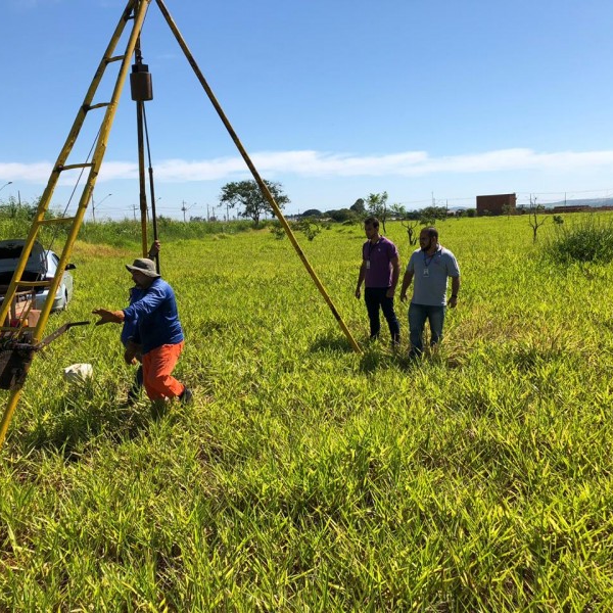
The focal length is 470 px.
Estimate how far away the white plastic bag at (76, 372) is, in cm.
473.2
